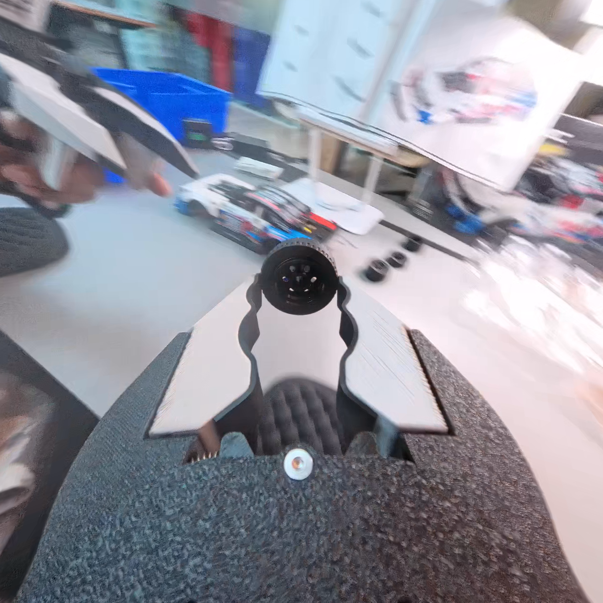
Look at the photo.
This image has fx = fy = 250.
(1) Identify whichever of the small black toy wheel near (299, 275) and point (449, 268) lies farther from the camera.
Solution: Point (449, 268)
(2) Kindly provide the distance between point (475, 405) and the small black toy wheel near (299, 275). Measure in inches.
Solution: 3.8 inches
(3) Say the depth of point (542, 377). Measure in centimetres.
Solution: 35.3 centimetres
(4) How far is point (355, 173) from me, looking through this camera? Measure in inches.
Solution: 120.7 inches
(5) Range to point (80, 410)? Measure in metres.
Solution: 0.212 metres
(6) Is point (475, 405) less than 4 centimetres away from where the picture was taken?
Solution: No
